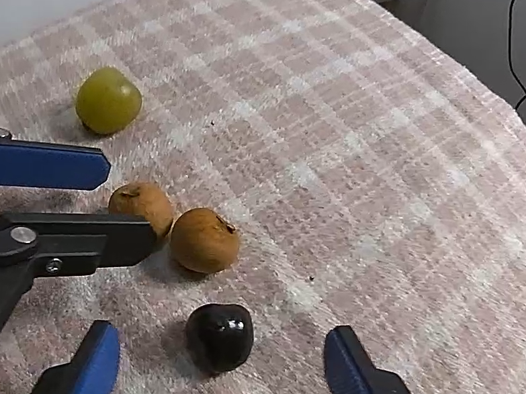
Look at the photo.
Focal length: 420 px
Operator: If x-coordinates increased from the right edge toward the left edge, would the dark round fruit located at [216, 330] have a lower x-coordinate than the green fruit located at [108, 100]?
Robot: yes
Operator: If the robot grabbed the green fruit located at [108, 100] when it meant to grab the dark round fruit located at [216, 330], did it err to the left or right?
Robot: left
